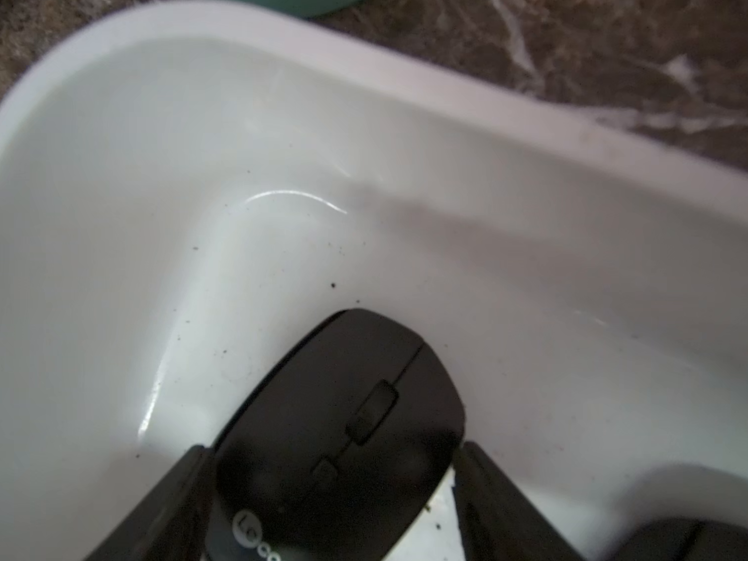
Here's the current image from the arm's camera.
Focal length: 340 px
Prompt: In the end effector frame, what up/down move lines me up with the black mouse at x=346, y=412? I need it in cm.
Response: up 1.4

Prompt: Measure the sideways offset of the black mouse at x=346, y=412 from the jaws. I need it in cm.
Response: right 0.4

